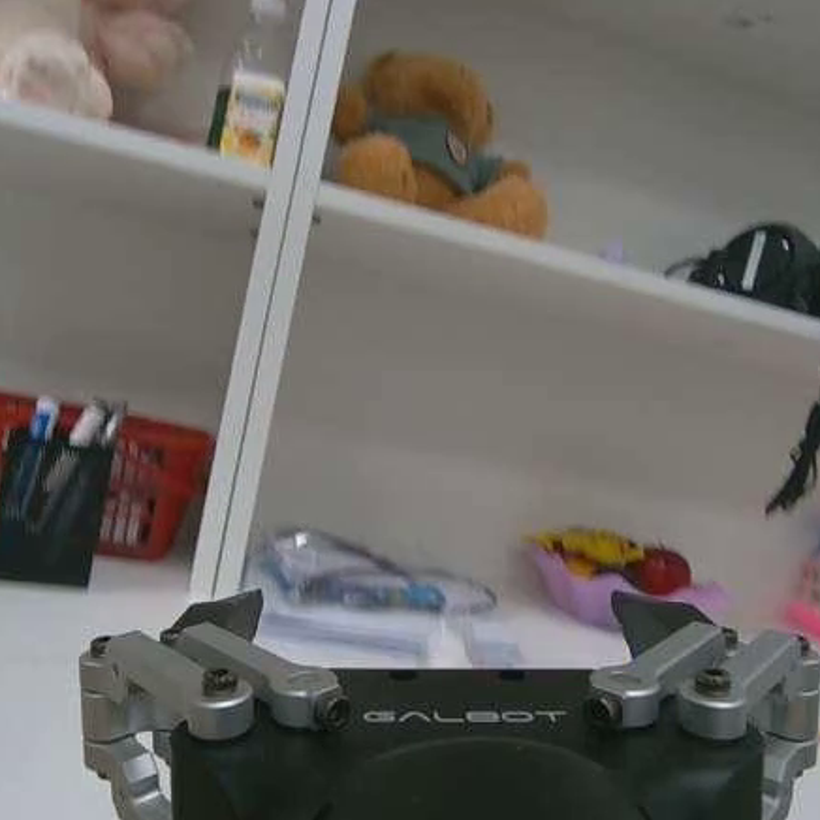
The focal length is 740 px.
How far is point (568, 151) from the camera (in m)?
0.874
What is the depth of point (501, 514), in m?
0.896
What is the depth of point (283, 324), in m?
0.586
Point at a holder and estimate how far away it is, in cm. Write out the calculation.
Pixel: (47, 506)
Opposite edges: (36, 581), (61, 440)
Size in the image = sqrt((61 - 36)**2 + (581 - 440)**2) = 143 px
Real size ~ 10.4 cm
Depth = focal length * real size / size in the image = 740 * 10.4 / 143 = 53.8 cm
